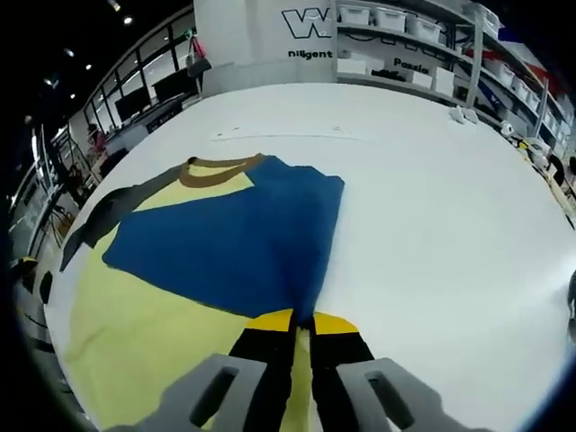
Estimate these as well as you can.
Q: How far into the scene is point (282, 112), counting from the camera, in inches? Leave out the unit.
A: 15
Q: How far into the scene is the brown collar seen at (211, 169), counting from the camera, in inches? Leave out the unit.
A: 9
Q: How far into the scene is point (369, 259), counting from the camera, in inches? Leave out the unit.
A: 6
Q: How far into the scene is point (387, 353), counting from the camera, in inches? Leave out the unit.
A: 4
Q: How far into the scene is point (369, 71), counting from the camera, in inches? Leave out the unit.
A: 51
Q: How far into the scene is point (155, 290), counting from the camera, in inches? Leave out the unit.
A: 5
